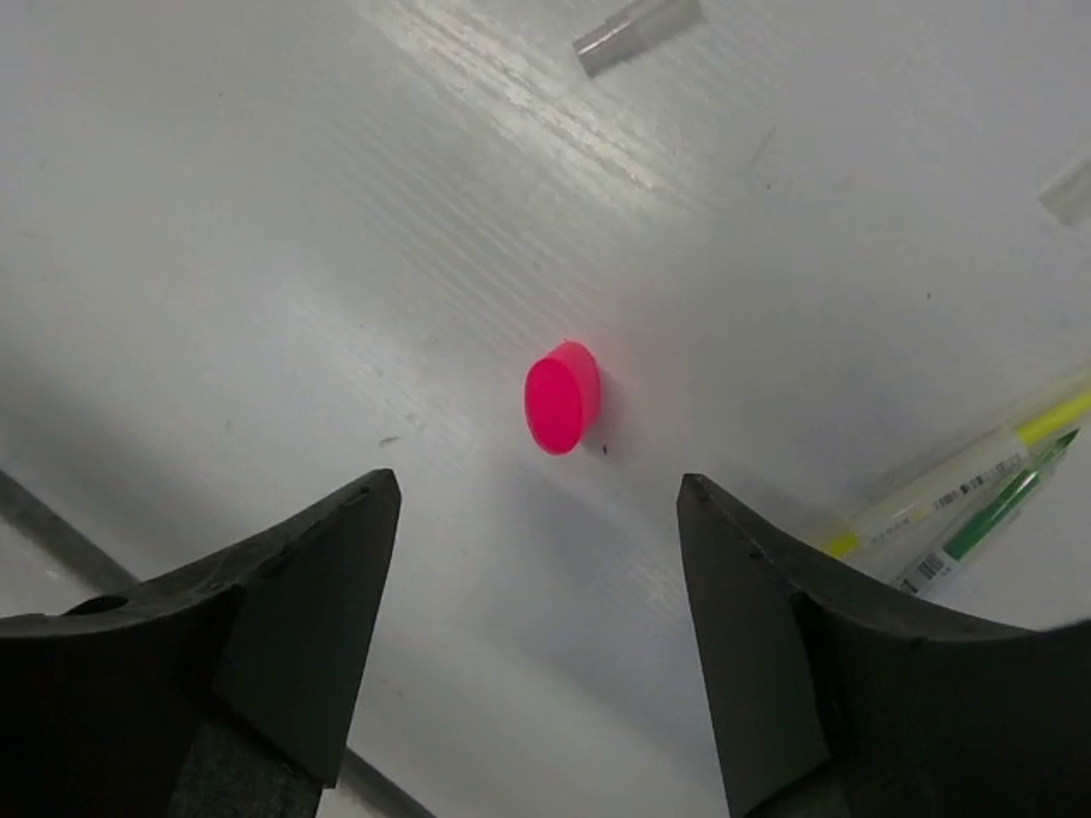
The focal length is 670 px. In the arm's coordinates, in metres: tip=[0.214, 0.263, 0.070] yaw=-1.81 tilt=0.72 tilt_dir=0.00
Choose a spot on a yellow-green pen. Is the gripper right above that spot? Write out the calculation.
Yellow-green pen: at (991, 459)
Going straight down, the gripper lands at: (560, 459)
Error right in the picture: about 0.113 m
Error up in the picture: about 0.000 m
Picture right, in the arm's axes = (cos(yaw), sin(yaw)) = (cos(-1.81), sin(-1.81)) = (-0.237, -0.972)
Picture up, in the arm's axes = (-sin(yaw), cos(yaw)) = (0.972, -0.237)
Move = error right * picture right + error up * picture up = 0.113 * (-0.237, -0.972) + 0.000 * (0.972, -0.237) = (-0.027, -0.110) m
Goal = tip + move = (0.214, 0.263) + (-0.027, -0.110) = (0.187, 0.153) m
Length of the move = sqrt((-0.027)^2 + (-0.110)^2) = 0.113 m
Lined up (within 0.02 m)? 0.113 >= 0.02, so no
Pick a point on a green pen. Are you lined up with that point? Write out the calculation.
Green pen: at (933, 570)
Going straight down, the gripper lands at: (560, 459)
Error right in the picture: about 0.102 m
Error up in the picture: about -0.034 m
Picture right, in the arm's axes = (cos(yaw), sin(yaw)) = (cos(-1.81), sin(-1.81)) = (-0.237, -0.972)
Picture up, in the arm's axes = (-sin(yaw), cos(yaw)) = (0.972, -0.237)
Move = error right * picture right + error up * picture up = 0.102 * (-0.237, -0.972) + (-0.034) * (0.972, -0.237) = (-0.057, -0.091) m
Goal = tip + move = (0.214, 0.263) + (-0.057, -0.091) = (0.157, 0.172) m
Length of the move = sqrt((-0.057)^2 + (-0.091)^2) = 0.107 m
Lined up (within 0.02 m)? 0.107 >= 0.02, so no
